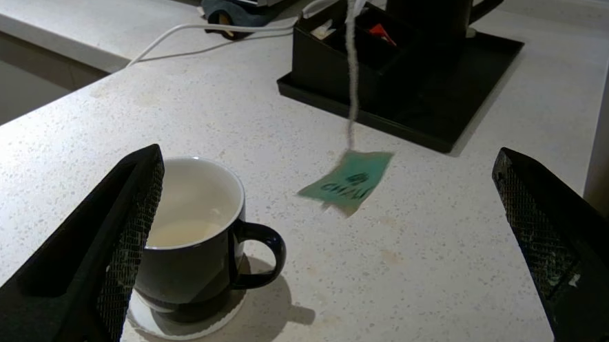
- Which would the camera see as farther away: the teal tag at (x=347, y=181) or the white coaster at (x=187, y=321)?
- The teal tag.
- The surface at (x=210, y=2) further away than the cup at (x=193, y=232)? Answer yes or no.
- Yes.
- Tell me the distance from the viewpoint to the black tray at (x=470, y=88).
- 23.4 inches or so.
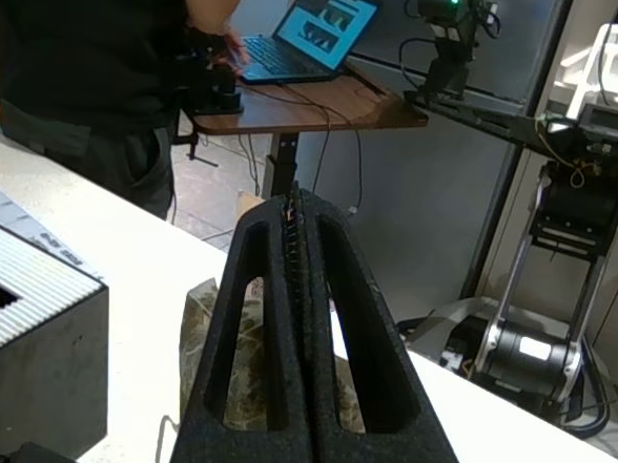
- Which would the camera see as farther away: the surface at (x=418, y=162) or the surface at (x=169, y=282)?
- The surface at (x=418, y=162).
- Tell me the distance from the viewpoint to the surface at (x=311, y=35).
- 66.7 inches or so.
